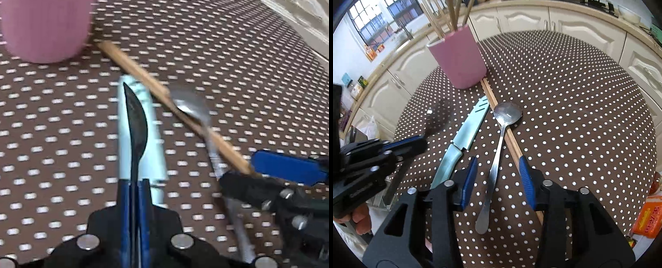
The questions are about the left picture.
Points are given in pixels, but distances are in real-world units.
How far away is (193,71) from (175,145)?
0.254ft

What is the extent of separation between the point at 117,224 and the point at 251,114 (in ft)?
0.57

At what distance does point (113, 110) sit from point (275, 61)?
0.679ft

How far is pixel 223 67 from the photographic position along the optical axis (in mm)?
248

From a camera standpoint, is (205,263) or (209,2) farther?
(209,2)

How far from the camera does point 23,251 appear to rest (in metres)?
0.12

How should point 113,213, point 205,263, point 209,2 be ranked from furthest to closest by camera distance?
point 209,2, point 113,213, point 205,263

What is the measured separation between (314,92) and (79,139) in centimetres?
27.1

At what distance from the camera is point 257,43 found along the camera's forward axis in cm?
29.4

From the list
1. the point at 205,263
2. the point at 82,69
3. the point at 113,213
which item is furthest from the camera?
the point at 82,69

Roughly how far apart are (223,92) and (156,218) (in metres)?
0.16

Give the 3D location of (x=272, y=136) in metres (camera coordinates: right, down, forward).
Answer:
(0.095, 0.003, 0.226)

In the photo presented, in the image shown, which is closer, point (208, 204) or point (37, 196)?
point (37, 196)

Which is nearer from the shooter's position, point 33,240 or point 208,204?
point 33,240

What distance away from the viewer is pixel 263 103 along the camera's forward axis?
0.24 meters

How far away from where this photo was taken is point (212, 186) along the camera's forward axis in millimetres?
182

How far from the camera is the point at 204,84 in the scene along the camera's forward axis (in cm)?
22.7

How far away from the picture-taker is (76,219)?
0.466 feet

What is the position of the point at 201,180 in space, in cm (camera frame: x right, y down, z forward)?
(2.5, 3.1, 18.1)

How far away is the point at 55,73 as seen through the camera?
18.4 cm

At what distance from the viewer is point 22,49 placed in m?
0.17

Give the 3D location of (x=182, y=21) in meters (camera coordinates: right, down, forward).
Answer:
(0.020, -0.115, 0.264)
